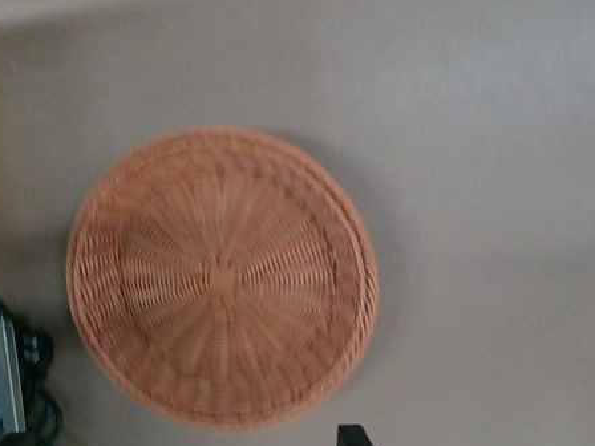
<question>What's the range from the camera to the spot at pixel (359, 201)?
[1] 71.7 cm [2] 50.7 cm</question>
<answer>[2]</answer>
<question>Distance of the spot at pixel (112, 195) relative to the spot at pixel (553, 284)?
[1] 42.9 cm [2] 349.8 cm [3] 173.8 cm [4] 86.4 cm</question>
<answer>[1]</answer>
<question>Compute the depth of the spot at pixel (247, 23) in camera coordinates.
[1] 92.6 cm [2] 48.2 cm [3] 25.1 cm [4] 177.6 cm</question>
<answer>[2]</answer>
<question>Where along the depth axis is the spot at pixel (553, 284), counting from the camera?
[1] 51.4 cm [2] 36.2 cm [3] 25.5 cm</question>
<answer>[1]</answer>
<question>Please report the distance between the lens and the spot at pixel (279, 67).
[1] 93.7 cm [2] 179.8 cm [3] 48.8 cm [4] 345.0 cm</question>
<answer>[3]</answer>
